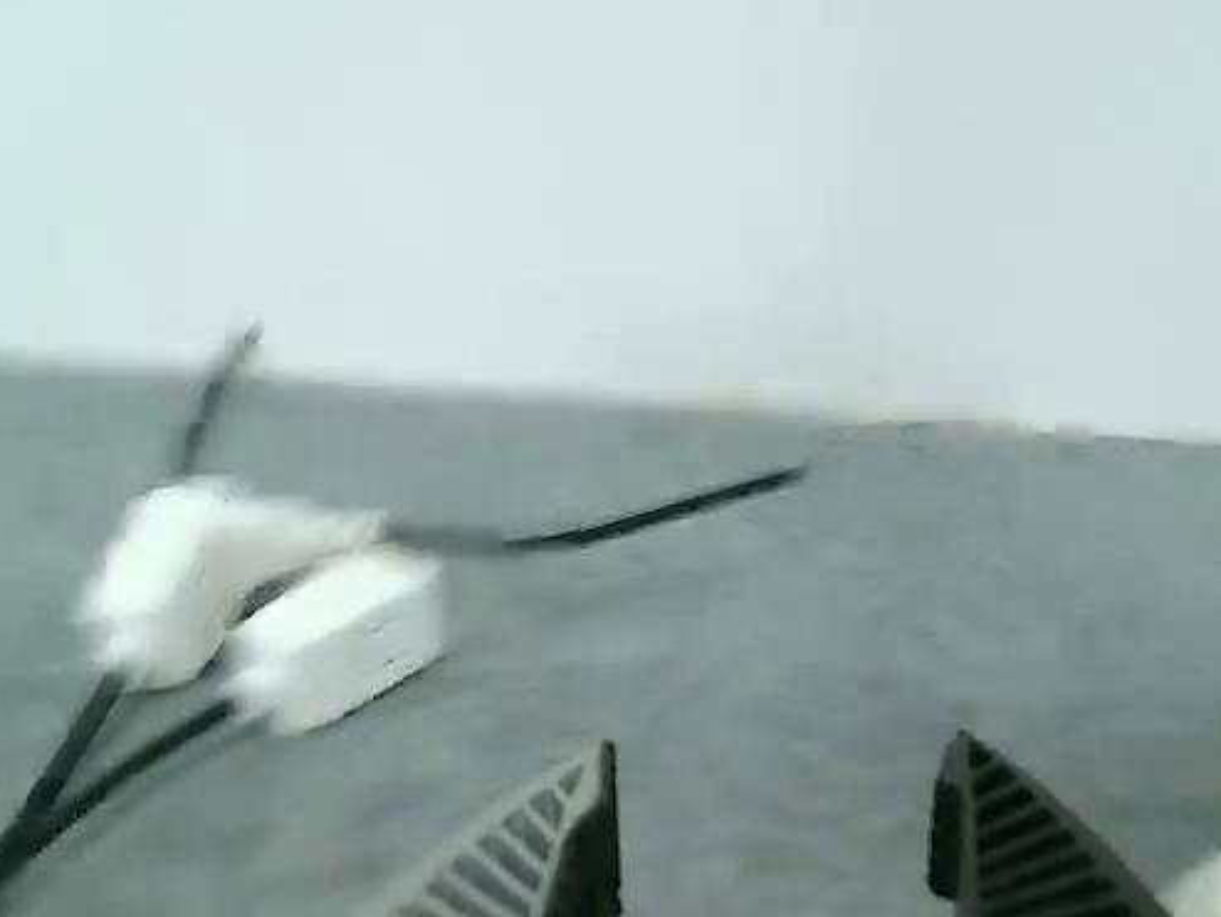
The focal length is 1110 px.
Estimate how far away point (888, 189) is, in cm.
44.1
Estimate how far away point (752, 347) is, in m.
0.474
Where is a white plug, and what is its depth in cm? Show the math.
Pixel: (357, 629)
Edges: (233, 699), (438, 578)
Apparent size = √((438 − 233)² + (699 − 578)²) = 238 px
Physical size ≈ 5.9 cm
Depth = focal length × physical size / apparent size = 1110 × 5.9 / 238 = 27.5 cm
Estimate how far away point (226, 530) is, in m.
0.291
